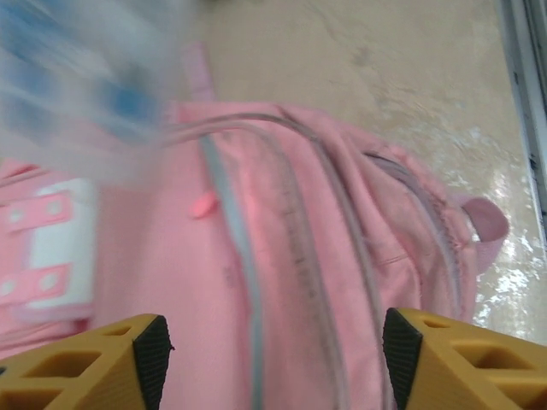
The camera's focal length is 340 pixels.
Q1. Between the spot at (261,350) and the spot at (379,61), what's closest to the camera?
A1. The spot at (261,350).

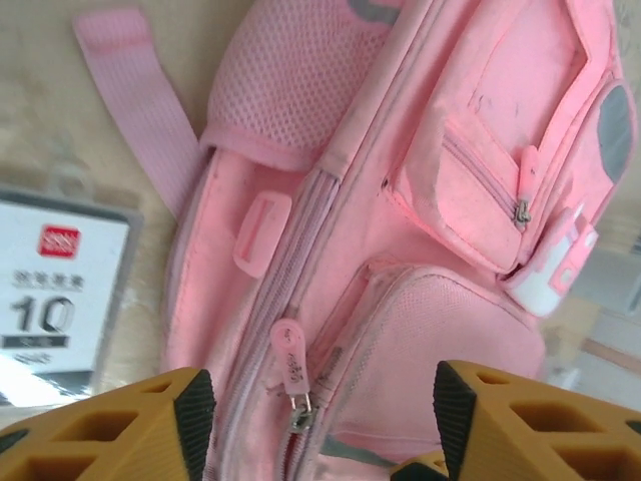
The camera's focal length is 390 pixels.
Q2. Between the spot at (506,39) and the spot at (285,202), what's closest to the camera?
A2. The spot at (285,202).

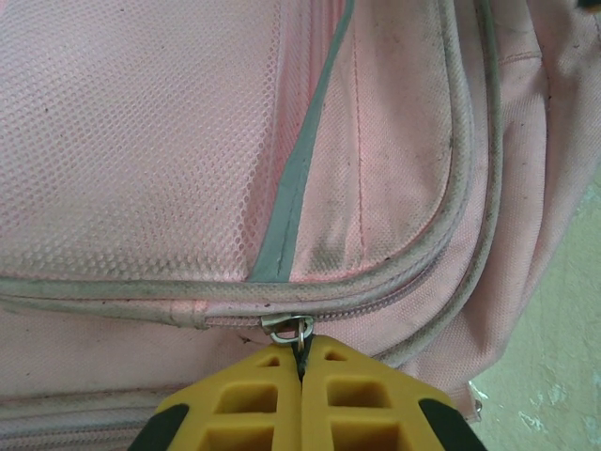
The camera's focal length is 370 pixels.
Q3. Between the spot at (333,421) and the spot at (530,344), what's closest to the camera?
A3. The spot at (333,421).

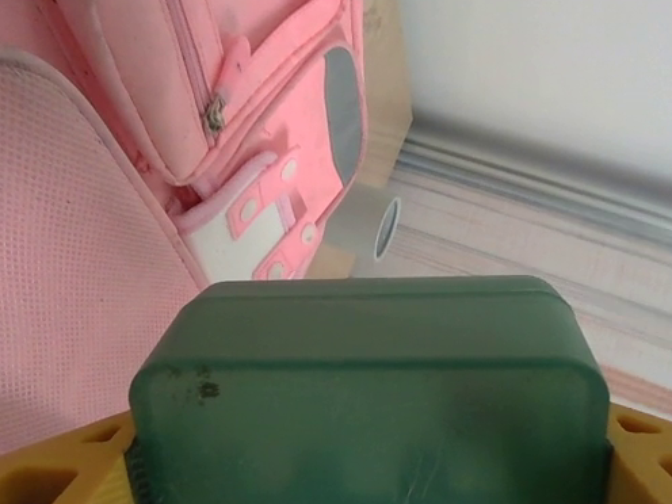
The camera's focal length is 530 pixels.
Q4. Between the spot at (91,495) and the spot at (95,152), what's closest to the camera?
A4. The spot at (91,495).

